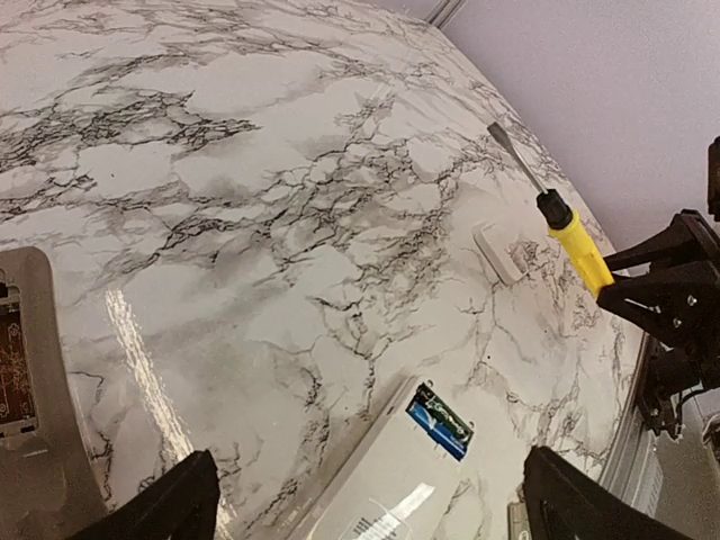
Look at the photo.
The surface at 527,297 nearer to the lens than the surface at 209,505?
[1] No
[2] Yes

1

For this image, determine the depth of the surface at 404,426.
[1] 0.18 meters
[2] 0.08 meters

1

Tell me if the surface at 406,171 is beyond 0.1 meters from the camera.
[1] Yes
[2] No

1

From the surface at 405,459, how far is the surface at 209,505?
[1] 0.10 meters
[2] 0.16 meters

1

